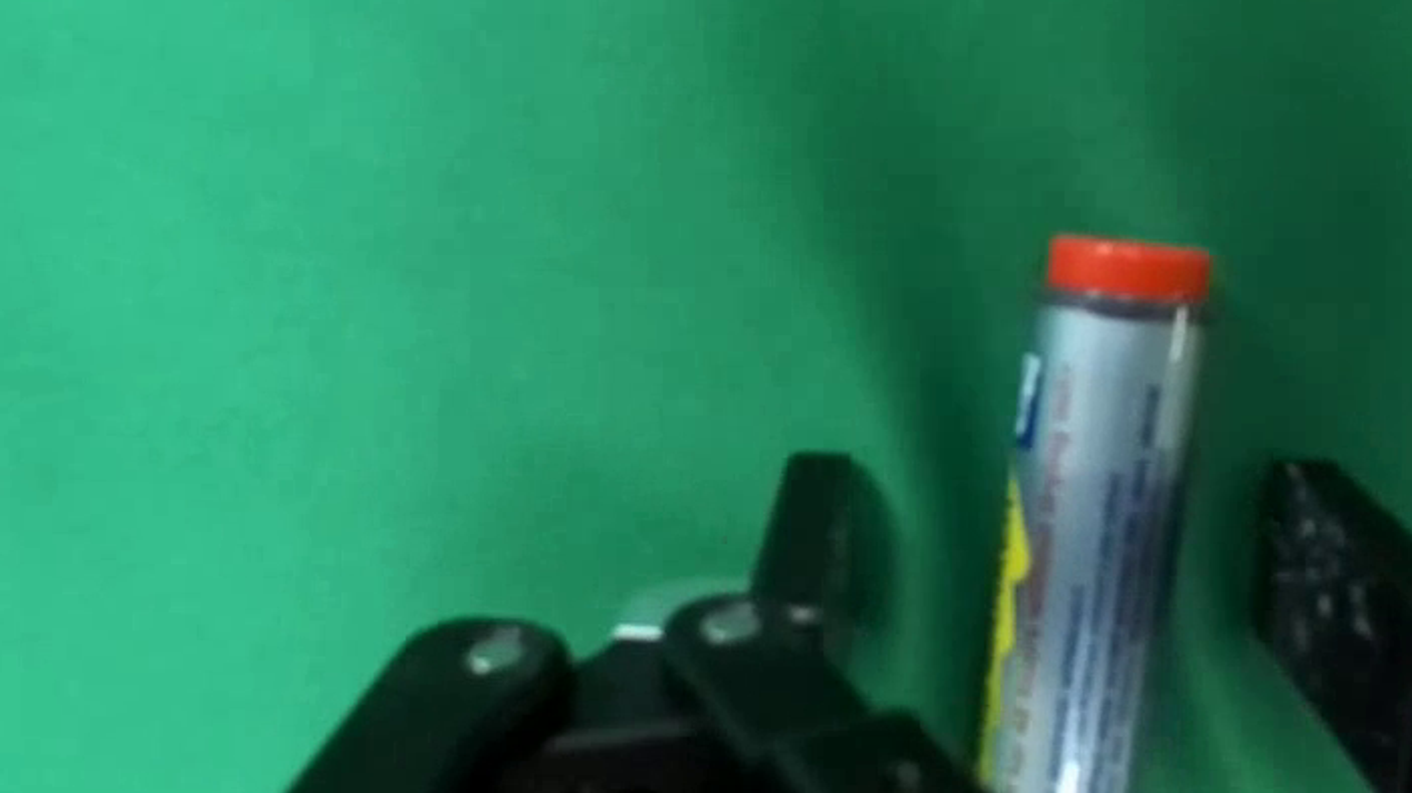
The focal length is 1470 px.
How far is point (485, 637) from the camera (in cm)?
11.9
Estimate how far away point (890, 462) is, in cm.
16.7
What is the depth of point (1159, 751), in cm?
17.4
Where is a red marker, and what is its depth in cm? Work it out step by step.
Position in the image: (1107, 450)
Endpoints: (1005, 540), (1174, 561)
Span in pixels = √((1174 - 1005)² + (561 - 540)²) = 170 px
True span ≈ 1.8 cm
Distance from the camera = focal length × true span / span in pixels = 1470 × 1.8 / 170 = 15.6 cm
